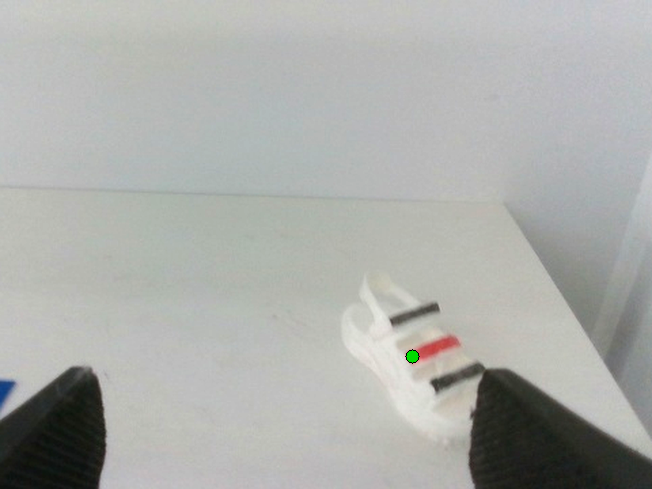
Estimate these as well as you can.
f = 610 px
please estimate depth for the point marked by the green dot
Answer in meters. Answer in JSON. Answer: {"value_m": 0.371}
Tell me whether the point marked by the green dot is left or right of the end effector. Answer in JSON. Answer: {"value": "right"}
